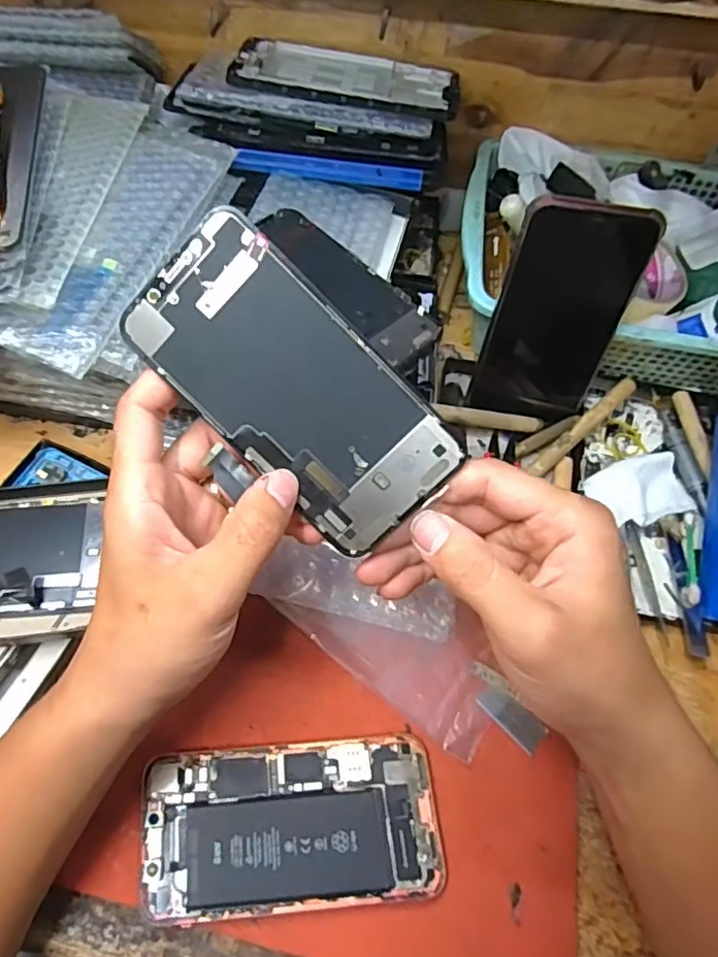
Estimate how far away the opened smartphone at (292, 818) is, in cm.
30.2
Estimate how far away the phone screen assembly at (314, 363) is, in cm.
25.2
